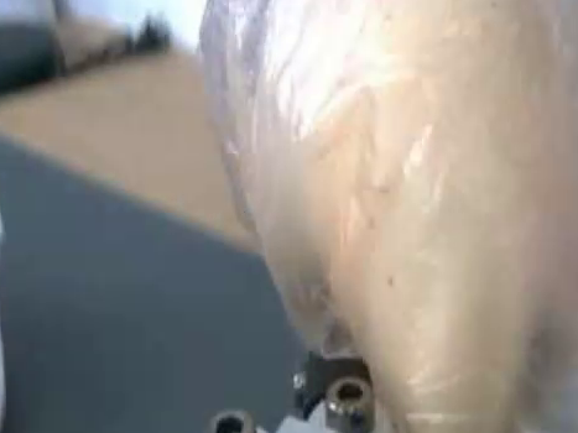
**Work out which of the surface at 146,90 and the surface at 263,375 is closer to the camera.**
the surface at 263,375

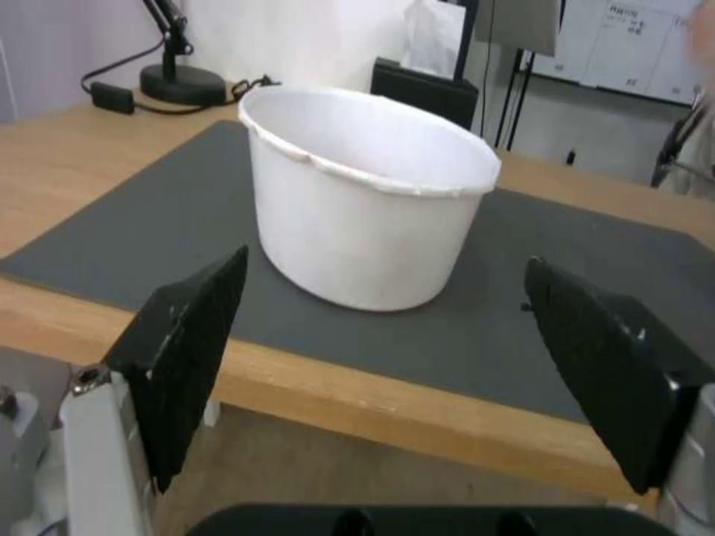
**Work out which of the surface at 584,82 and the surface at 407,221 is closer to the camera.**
the surface at 407,221

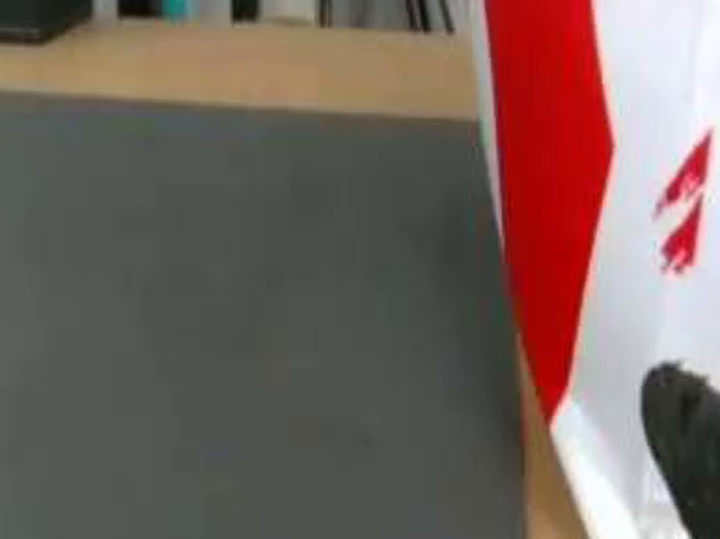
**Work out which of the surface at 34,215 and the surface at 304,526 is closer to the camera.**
the surface at 304,526

